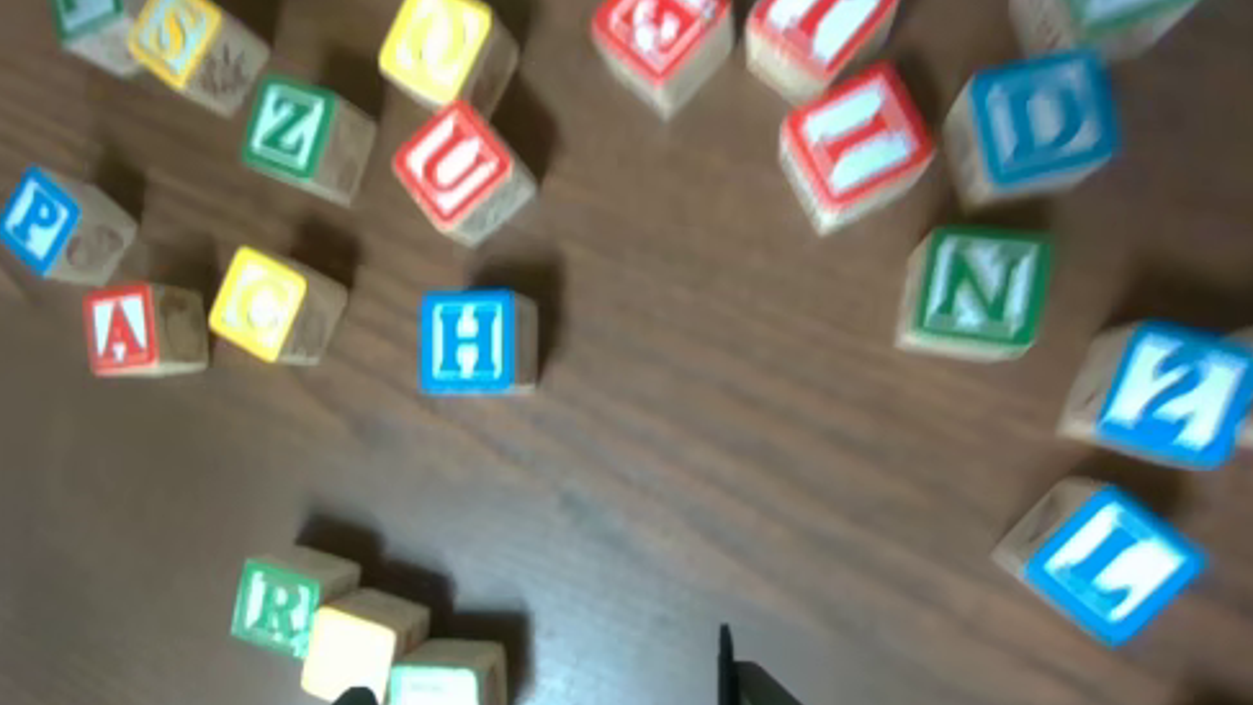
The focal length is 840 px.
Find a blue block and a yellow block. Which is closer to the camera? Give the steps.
Blue block: at (1115, 564), depth ≈ 21.3 cm
Yellow block: at (441, 27), depth ≈ 25.8 cm
Comparison: 21.3 < 25.8
Closer to the camera: blue block
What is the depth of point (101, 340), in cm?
29.9
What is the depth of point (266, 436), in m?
0.316
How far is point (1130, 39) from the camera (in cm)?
21.9
